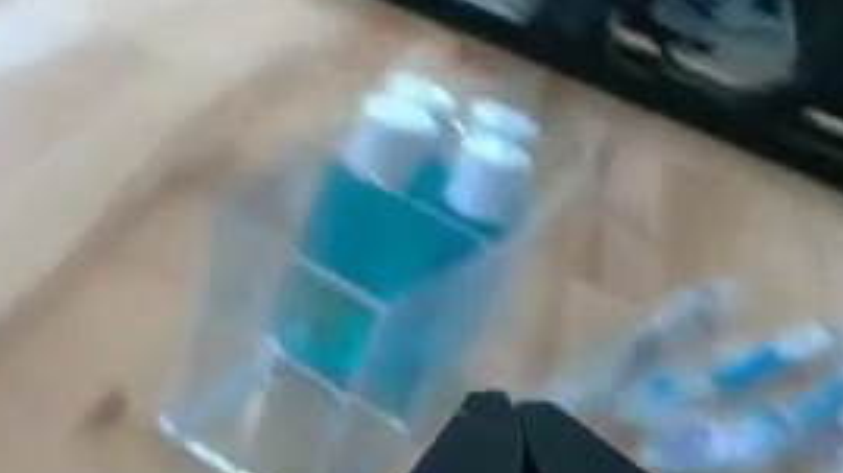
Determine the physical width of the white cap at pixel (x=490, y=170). 0.023 metres
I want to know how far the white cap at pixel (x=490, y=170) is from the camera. 0.291 metres
